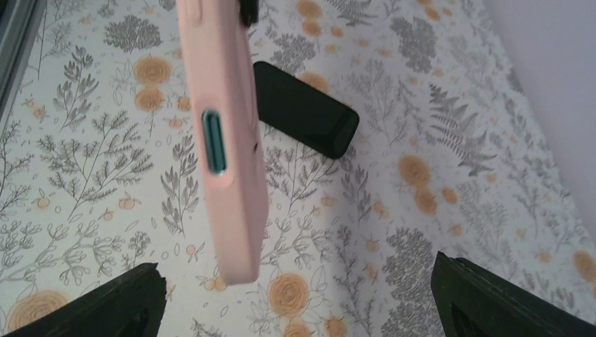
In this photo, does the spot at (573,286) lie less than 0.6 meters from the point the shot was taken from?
yes

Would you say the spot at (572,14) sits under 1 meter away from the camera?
yes

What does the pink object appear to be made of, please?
It appears to be made of a smooth, matte plastic or silicone-like material.

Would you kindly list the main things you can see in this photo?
There is a pale pink object with a slot in its edge, a black rounded slab, a patterned covering and two dark gripper tips.

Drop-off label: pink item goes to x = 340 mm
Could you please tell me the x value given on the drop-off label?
340 mm

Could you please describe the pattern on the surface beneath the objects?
The surface is pale with a printed pattern of leafy sprigs and round orange-tan flowers.

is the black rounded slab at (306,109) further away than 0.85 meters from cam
no

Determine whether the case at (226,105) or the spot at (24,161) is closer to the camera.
case at (226,105)

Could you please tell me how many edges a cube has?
A cube has twelve edges.

